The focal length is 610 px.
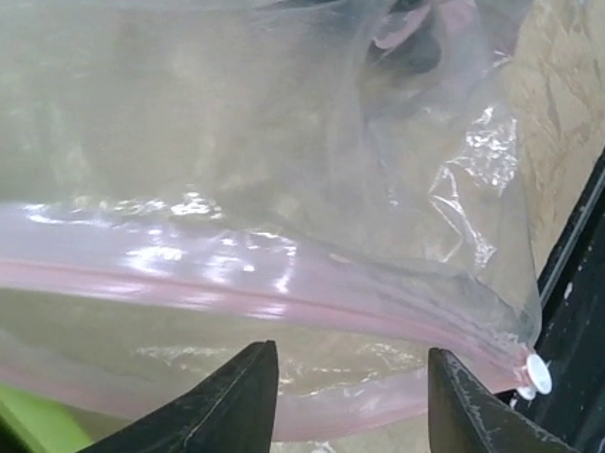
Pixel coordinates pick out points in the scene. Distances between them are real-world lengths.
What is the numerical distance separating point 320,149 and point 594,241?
0.166m

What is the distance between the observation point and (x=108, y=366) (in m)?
0.222

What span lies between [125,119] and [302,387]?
12.5 cm

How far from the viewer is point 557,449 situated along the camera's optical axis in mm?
80

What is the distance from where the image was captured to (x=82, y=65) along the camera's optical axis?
0.243 meters

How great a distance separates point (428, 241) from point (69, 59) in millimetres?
168

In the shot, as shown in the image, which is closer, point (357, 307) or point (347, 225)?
point (357, 307)

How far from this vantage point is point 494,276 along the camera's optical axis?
0.962 ft

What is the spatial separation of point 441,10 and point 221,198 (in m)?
0.137

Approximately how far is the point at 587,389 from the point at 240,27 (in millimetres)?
242

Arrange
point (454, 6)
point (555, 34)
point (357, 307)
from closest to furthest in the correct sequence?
point (357, 307), point (454, 6), point (555, 34)

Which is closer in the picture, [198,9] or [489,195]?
[198,9]

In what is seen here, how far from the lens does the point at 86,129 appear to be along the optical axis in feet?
0.784

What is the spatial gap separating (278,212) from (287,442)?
3.72 inches

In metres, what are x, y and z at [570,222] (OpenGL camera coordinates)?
(0.148, 0.003, -0.320)

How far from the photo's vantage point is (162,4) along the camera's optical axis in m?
0.256

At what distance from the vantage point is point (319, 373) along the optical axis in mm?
244

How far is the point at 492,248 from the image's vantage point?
0.970 feet

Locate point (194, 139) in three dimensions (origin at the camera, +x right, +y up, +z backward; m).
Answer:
(-0.042, 0.034, -0.252)

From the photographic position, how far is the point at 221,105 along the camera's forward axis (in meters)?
0.258

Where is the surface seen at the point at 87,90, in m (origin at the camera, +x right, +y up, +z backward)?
(-0.079, 0.051, -0.242)

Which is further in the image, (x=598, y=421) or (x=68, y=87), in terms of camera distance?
(x=598, y=421)

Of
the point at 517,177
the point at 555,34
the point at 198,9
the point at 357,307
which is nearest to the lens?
the point at 357,307
